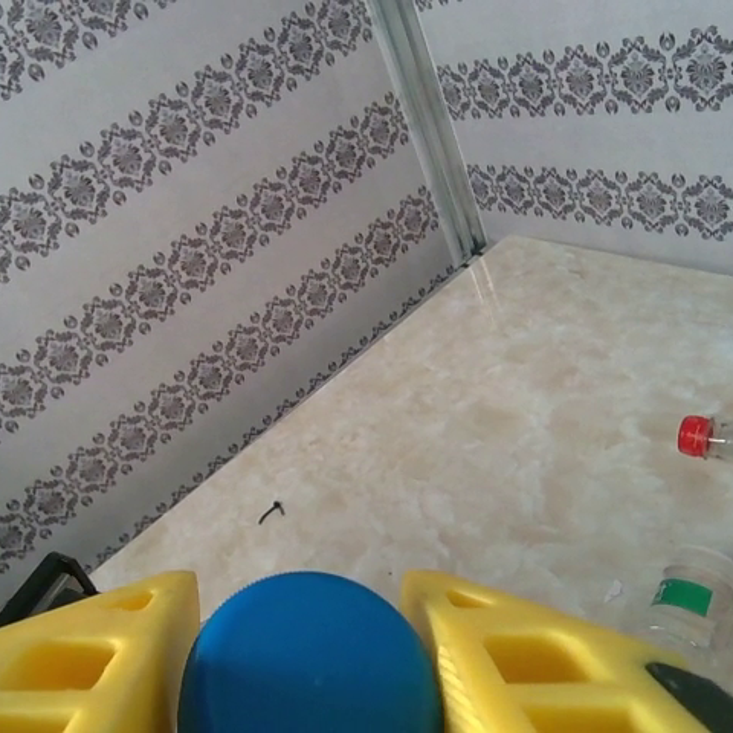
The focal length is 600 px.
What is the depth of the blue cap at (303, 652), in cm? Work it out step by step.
True size ≈ 2.8 cm
Edge pixels: (191, 652), (426, 652)
Size in the image = 426 − 191 = 235 px
Distance = focal length × true size / size in the image = 600 × 2.8 / 235 = 7.1 cm
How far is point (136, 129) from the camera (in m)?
0.615
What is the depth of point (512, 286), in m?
0.739
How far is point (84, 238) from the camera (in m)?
0.624
